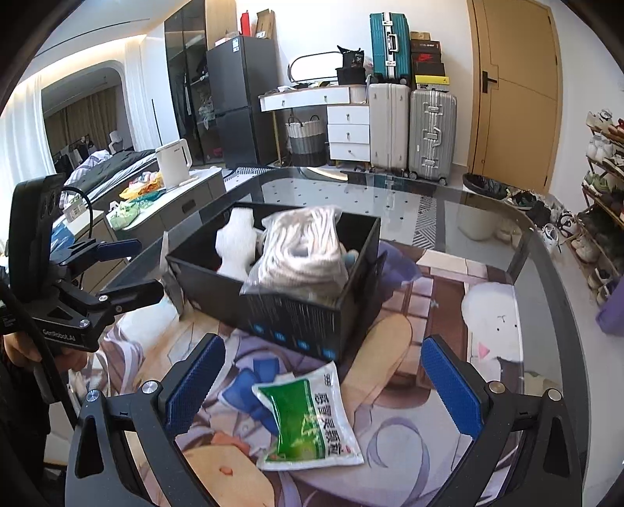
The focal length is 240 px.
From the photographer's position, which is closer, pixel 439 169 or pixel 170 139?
pixel 439 169

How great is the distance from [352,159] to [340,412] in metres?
1.97

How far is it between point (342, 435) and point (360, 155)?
6.409 ft

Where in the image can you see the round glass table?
[488, 218]

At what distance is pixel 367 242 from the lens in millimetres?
185

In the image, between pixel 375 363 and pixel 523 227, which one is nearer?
pixel 375 363

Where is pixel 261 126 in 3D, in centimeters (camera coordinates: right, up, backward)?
(-59.2, 137.5, -194.7)

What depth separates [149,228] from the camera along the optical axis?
2.444 ft

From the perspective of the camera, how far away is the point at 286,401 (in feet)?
0.50

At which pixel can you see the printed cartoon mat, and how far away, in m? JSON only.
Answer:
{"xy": [390, 440], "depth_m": 0.133}

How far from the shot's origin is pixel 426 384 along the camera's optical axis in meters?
0.16

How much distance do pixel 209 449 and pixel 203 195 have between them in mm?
1085

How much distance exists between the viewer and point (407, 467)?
11.5 centimetres

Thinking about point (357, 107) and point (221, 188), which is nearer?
point (221, 188)

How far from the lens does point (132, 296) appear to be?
0.12 metres

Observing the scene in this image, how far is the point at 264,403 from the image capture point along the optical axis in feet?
0.50

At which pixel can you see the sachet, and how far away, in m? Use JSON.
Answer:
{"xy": [307, 417], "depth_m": 0.142}

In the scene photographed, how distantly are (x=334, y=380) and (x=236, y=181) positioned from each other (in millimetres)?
2116

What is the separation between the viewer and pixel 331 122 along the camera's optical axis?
1.66 meters

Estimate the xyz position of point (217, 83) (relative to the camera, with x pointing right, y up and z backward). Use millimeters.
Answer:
(-1056, 1861, -1659)

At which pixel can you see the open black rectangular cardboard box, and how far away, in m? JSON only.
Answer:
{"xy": [281, 312], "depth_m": 0.168}
